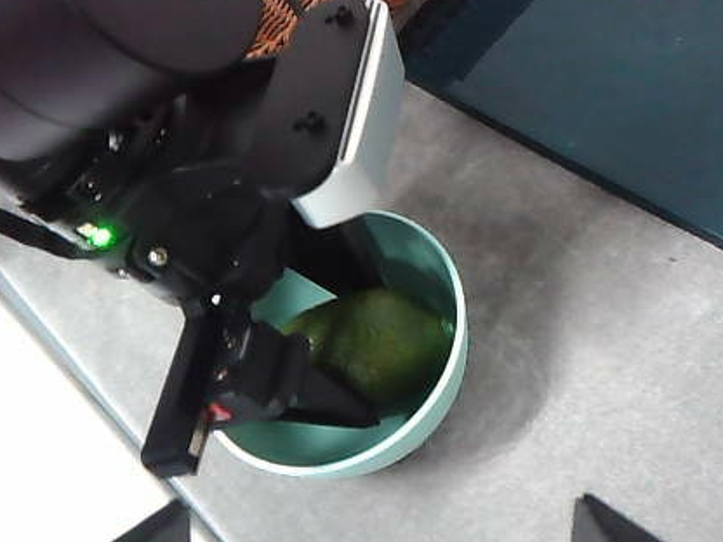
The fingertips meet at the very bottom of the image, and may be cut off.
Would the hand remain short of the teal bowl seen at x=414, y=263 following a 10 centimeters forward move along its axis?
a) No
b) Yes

b

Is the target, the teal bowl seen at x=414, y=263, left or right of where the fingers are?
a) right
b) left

a

